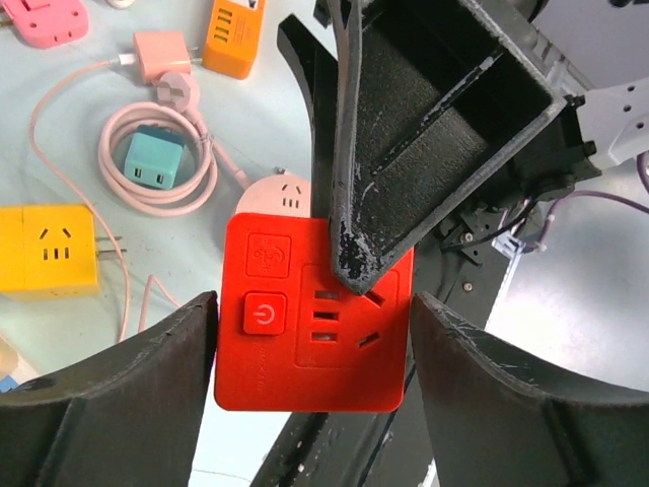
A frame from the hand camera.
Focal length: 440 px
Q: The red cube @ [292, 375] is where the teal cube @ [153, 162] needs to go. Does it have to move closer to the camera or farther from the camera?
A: closer
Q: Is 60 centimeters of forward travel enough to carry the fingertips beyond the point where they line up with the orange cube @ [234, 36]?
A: yes
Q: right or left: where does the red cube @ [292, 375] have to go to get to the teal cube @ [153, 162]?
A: left
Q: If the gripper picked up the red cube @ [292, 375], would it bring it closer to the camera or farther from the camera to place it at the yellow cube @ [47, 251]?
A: farther
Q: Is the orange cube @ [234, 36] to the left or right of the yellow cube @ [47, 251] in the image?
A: right
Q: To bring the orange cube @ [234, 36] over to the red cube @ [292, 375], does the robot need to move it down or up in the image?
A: down
